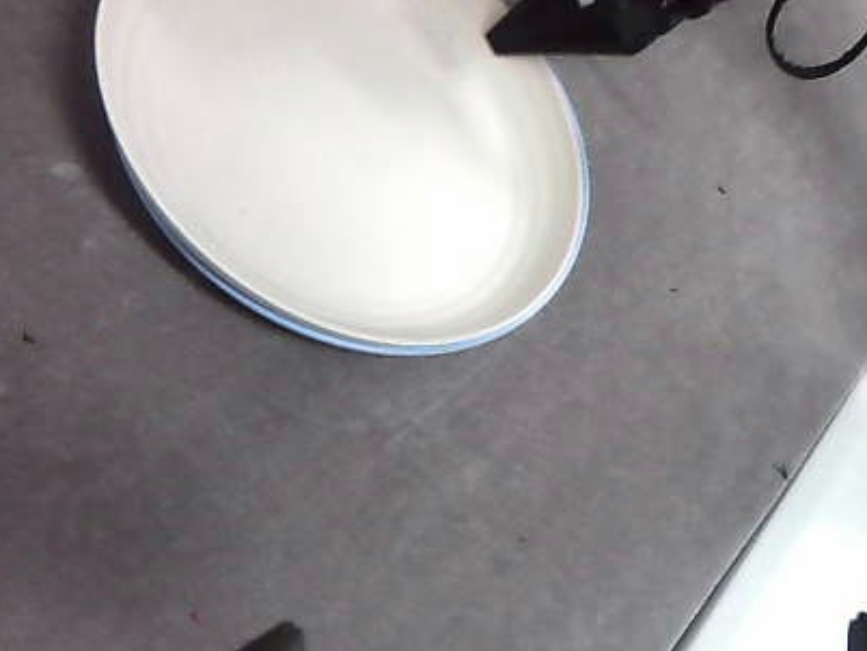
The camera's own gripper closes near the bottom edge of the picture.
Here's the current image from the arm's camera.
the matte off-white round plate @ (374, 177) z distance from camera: 42 centimetres
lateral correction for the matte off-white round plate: Left
